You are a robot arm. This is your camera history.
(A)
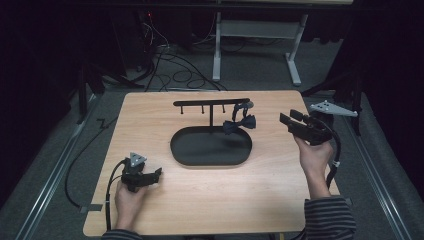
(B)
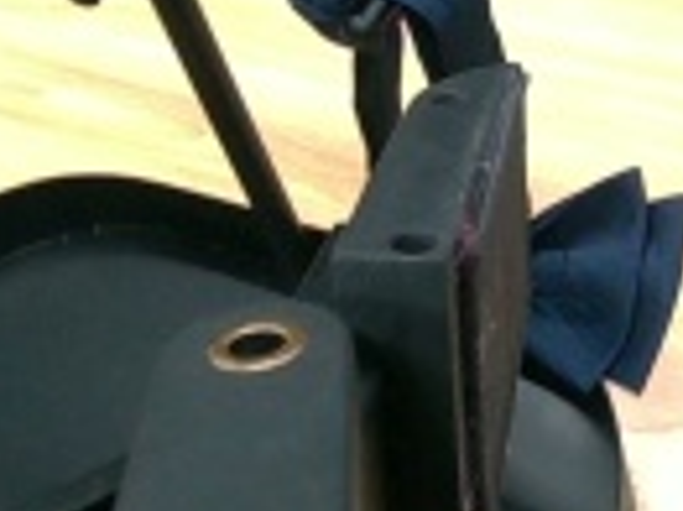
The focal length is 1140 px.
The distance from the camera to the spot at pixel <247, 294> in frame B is 43.2 centimeters.
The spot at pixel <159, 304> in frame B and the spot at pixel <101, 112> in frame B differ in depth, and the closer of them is the spot at pixel <159, 304> in frame B.
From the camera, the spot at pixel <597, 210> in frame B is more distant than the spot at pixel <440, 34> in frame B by 5.0 centimeters.
